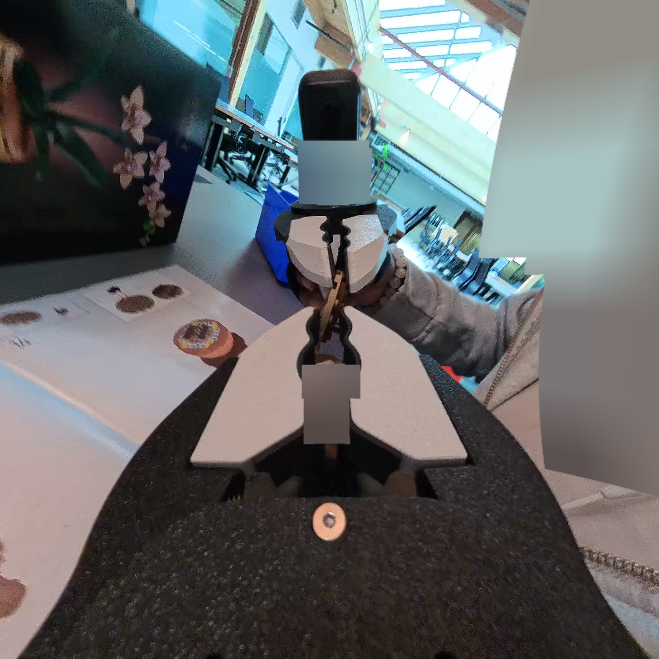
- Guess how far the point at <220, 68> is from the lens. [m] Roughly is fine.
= 4.13
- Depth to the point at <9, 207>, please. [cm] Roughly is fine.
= 19
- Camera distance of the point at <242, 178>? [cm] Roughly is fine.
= 389
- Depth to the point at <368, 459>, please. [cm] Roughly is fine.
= 7
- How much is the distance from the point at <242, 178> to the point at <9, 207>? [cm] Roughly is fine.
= 433
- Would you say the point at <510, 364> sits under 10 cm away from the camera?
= No.
